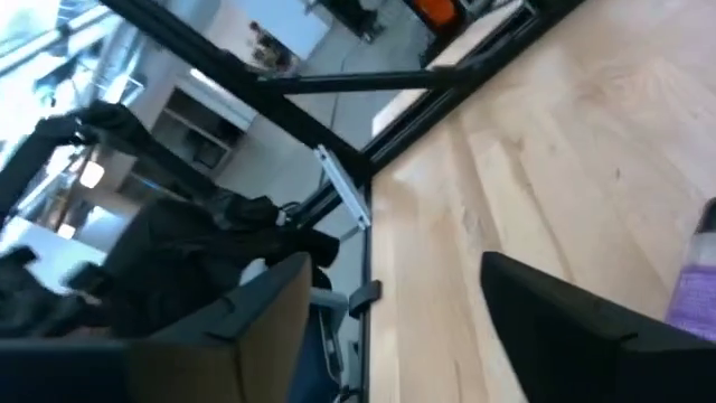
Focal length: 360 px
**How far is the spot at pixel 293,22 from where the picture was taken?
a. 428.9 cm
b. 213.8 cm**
a

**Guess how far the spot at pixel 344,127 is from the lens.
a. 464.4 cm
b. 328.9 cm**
b

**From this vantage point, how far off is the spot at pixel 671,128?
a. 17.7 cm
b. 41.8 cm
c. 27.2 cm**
c

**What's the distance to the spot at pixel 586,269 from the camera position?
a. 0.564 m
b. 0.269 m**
b

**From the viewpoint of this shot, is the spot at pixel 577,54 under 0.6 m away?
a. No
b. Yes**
b

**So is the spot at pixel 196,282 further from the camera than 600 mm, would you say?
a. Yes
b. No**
a

